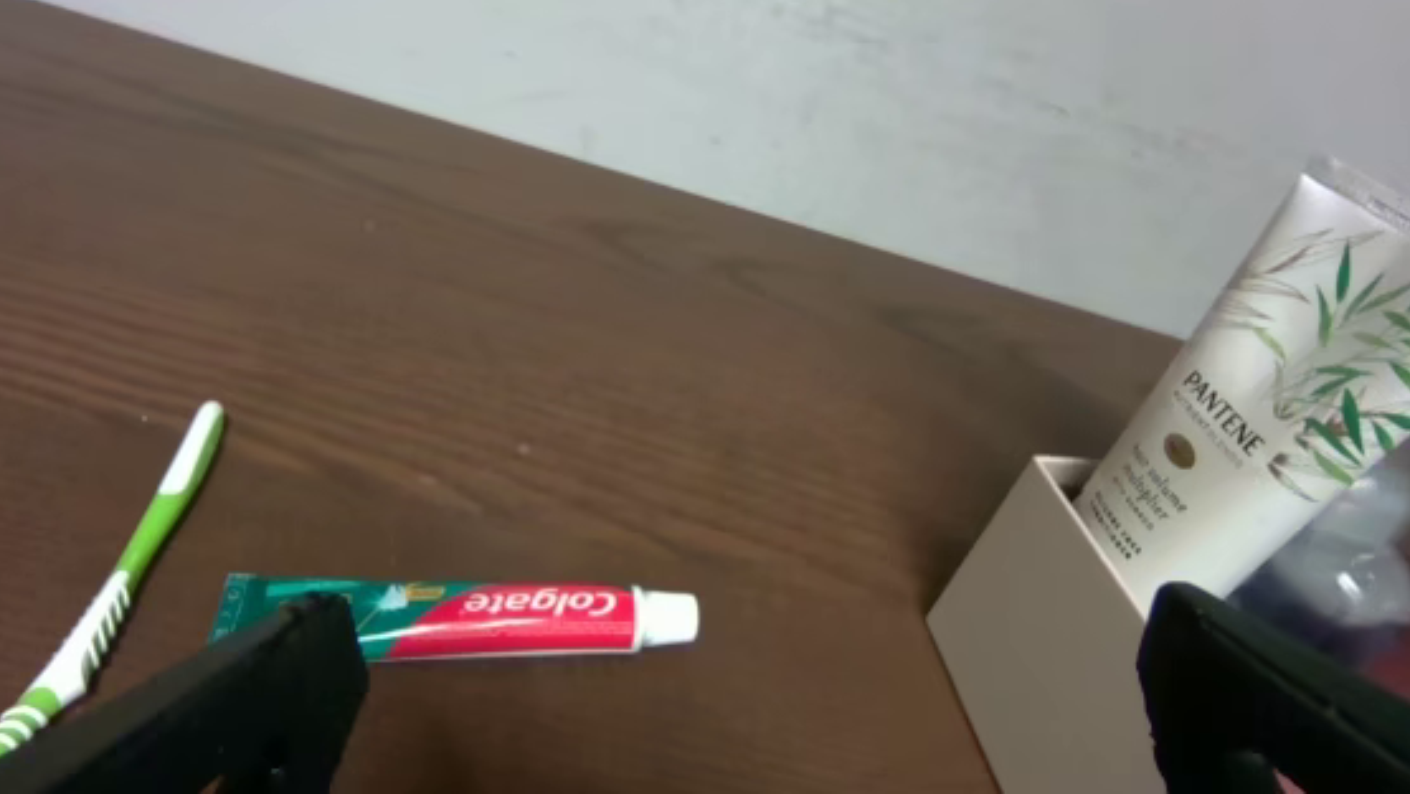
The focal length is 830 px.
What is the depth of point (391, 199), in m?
0.478
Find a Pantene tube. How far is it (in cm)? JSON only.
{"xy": [1370, 313], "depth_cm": 20.8}
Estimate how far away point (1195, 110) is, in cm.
57.6
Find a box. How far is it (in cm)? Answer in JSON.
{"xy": [1038, 620], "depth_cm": 27.6}
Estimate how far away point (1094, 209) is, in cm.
61.9
